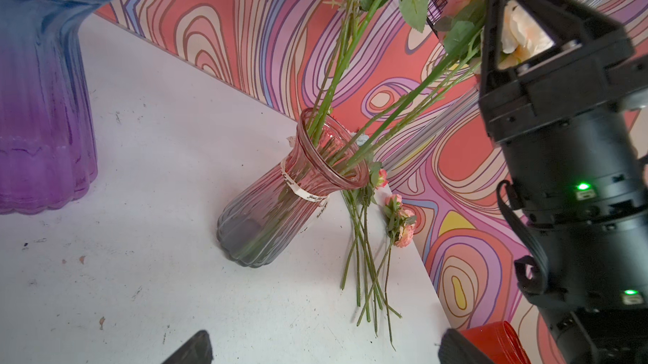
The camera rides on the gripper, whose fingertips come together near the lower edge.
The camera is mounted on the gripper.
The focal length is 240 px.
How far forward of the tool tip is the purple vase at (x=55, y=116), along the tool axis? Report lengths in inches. roughly 5.5 in
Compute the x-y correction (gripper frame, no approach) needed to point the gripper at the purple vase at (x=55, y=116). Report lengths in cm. 21.2 cm to the left; 6.5 cm up
